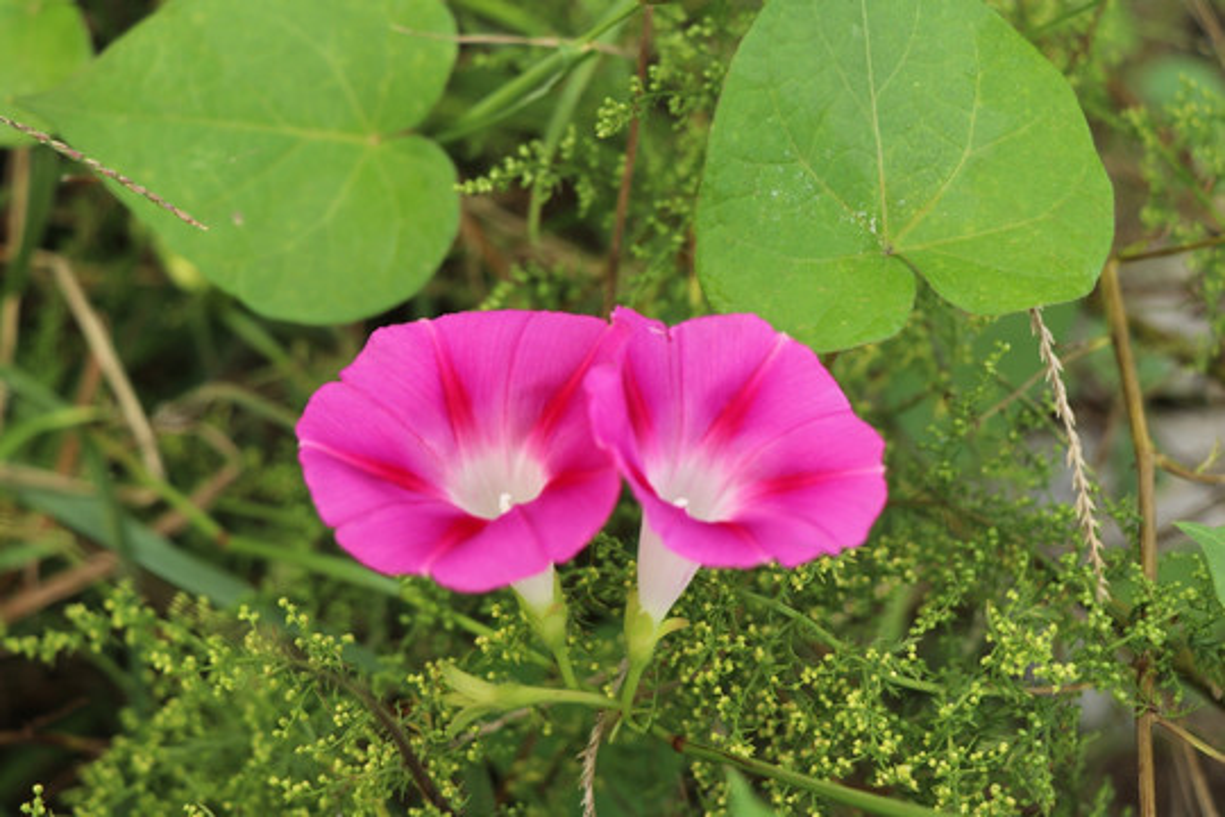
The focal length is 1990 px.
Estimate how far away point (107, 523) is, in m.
0.547
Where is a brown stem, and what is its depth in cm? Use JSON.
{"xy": [627, 173], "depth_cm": 48.1}
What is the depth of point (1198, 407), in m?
0.644
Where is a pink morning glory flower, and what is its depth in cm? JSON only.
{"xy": [466, 450], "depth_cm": 38.1}
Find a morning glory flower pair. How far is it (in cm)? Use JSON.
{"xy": [565, 450], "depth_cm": 36.9}
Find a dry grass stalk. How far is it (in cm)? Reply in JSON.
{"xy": [1074, 452], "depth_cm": 41.8}
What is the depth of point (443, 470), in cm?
37.7
